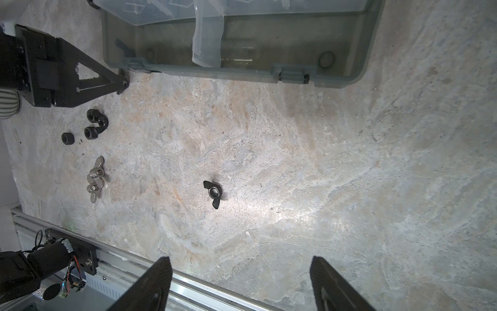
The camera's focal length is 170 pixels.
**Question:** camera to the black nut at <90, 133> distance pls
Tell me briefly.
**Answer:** 325 mm, roughly.

